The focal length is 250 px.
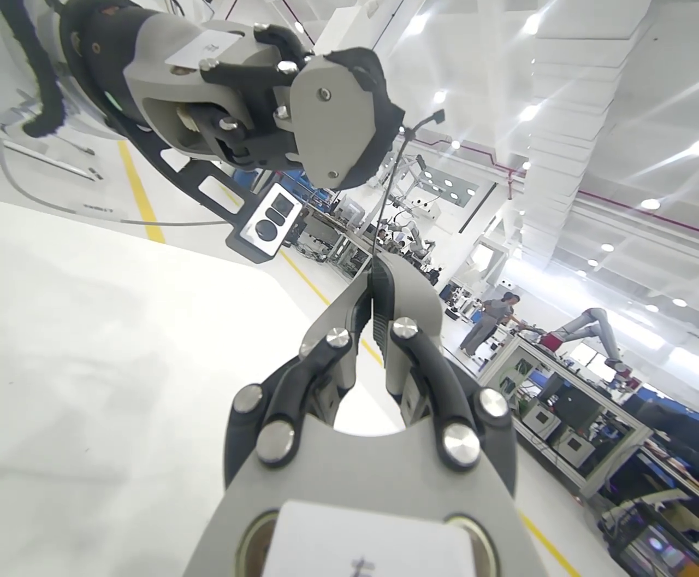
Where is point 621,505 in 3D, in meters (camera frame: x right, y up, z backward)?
(2.081, -1.952, -1.995)

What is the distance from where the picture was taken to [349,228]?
4.432m

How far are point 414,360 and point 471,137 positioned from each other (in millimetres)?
6912

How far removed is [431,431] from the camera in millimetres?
60

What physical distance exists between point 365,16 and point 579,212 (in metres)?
5.669

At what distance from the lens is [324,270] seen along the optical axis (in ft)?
12.225

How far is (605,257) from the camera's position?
18.585 ft

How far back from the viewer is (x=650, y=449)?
6.880 feet

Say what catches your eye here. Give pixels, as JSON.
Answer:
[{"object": "zip tie", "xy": [389, 186]}]

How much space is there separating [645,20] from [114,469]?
555.2cm

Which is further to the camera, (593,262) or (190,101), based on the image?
(593,262)

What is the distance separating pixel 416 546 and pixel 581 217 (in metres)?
7.233

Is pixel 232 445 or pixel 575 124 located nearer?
pixel 232 445

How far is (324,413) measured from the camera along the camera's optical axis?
0.256ft

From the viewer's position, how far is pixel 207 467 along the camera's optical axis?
0.733ft

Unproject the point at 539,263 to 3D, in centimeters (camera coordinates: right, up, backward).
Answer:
(424.4, 15.7, -609.9)

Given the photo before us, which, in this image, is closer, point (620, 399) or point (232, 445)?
point (232, 445)

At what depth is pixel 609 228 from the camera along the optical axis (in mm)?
5119
